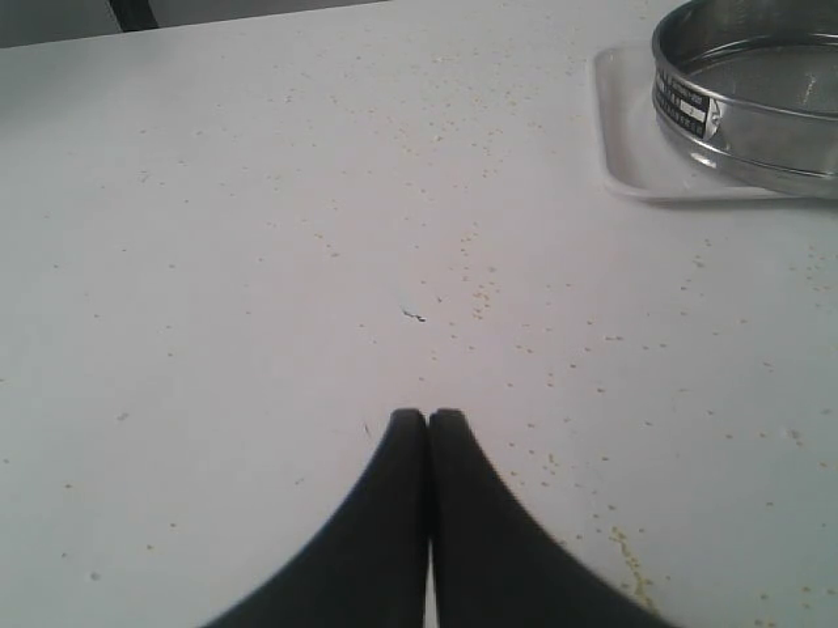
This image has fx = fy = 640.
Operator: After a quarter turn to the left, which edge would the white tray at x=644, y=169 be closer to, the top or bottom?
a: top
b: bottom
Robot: a
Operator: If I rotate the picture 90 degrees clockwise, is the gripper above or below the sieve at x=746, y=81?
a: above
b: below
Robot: a
